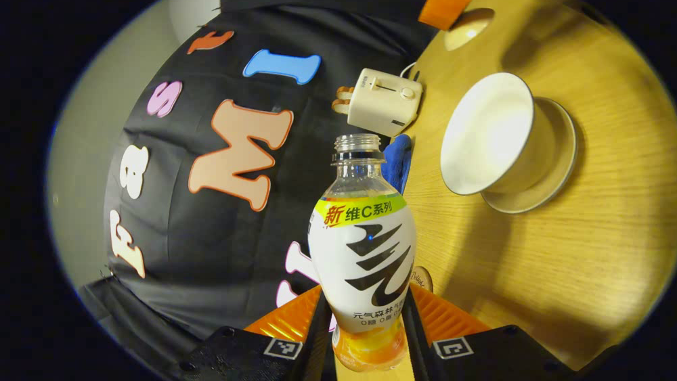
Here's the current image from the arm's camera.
Need depth of the point at (381, 272) from the camera. A rough figure will do. Answer: 9 centimetres
Checking: how far is the point at (428, 245) from my camera right now? A rough figure will do. Answer: 24 centimetres
I'm trying to figure out if the point at (191, 181) or the point at (338, 329) is closer to the camera. Which? Answer: The point at (338, 329)
